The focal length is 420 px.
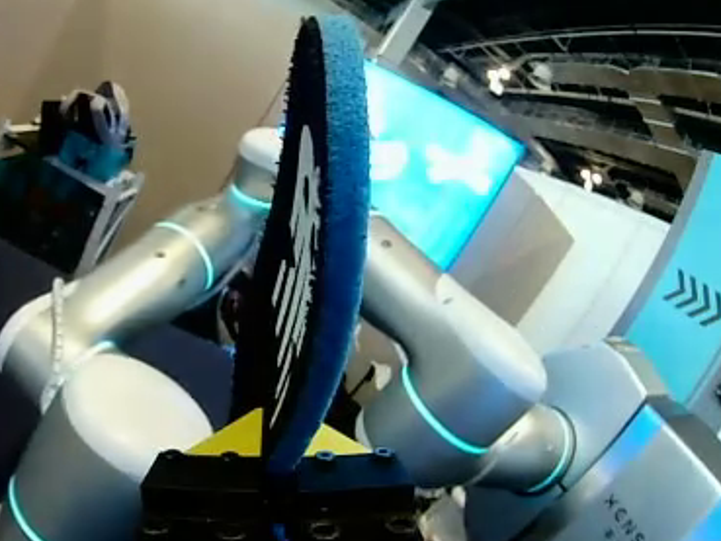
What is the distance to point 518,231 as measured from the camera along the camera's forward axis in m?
2.501

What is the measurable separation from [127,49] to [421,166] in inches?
69.51

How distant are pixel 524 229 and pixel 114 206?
238.3cm

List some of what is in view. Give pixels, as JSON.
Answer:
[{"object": "insole", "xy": [305, 245]}]

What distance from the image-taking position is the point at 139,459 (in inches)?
6.32

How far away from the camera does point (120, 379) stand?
0.197 metres

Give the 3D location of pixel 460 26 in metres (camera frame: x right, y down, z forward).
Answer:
(1.785, -3.863, 5.739)

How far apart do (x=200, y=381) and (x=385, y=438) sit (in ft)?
2.198

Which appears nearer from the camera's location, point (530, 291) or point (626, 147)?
point (530, 291)

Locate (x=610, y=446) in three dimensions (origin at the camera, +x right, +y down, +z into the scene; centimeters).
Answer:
(32.1, 21.5, 41.2)

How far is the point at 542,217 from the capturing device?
2547 mm

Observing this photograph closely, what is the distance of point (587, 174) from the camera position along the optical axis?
677.5 centimetres

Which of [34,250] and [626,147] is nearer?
[34,250]

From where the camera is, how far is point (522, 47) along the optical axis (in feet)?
18.162

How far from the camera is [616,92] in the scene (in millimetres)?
5074

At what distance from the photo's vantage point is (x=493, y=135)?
154.2cm

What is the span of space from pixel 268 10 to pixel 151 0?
2.323 feet

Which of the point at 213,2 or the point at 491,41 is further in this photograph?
the point at 491,41
